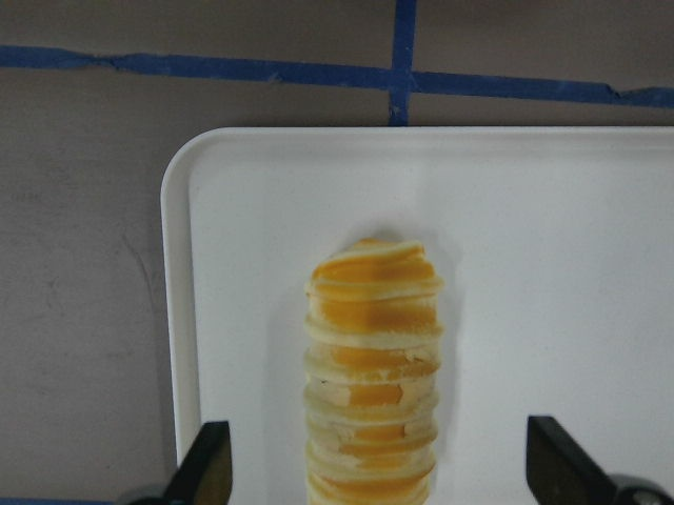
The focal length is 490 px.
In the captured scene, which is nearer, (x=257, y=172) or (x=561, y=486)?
(x=561, y=486)

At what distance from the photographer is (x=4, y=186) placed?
241 millimetres

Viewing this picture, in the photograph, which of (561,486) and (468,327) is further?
(468,327)

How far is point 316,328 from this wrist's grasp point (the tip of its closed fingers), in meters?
0.072

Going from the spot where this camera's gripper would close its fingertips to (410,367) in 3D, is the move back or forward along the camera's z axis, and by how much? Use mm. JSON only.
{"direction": "forward", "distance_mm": 63}

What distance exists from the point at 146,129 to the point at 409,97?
0.427ft

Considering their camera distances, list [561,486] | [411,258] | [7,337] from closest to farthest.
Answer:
[561,486], [411,258], [7,337]

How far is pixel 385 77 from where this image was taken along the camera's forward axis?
0.783 ft

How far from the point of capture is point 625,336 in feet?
0.865

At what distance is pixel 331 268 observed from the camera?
22.4 cm

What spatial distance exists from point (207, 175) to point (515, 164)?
154 millimetres

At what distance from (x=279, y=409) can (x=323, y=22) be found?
0.200 meters

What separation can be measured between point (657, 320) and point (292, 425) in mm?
207

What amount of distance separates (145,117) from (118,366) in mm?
131

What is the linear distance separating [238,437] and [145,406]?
53 millimetres

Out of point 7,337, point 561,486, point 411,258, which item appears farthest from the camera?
point 7,337

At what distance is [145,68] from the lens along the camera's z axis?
0.769 feet

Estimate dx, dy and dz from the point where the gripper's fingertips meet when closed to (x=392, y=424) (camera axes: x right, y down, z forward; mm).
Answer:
(12, 21, 65)

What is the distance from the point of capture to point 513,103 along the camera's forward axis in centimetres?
24.3

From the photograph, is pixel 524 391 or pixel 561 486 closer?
pixel 561 486

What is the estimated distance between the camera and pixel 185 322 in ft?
0.828

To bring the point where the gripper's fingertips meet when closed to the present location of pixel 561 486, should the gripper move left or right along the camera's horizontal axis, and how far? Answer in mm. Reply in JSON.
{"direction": "right", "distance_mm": 44}

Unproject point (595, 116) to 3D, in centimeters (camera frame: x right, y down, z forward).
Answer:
(12.7, -6.7, 24.5)

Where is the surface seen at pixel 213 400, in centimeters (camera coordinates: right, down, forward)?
(-7.0, 8.1, 26.2)

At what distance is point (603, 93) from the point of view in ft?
0.798

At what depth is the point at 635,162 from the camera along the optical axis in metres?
0.248

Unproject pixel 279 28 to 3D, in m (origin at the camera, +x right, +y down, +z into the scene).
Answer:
(-0.031, -0.106, 0.233)
